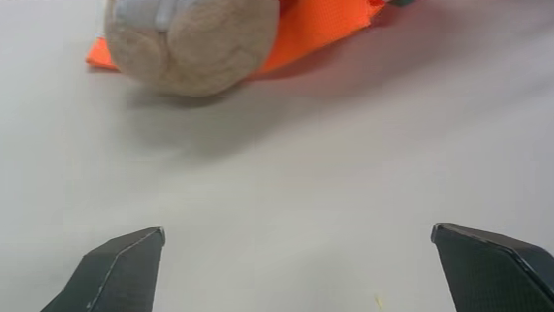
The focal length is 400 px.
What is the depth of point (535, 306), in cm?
6.6
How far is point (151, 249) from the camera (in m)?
0.09
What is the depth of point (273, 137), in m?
0.18
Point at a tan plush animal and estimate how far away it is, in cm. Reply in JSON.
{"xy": [191, 31], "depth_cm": 14.8}
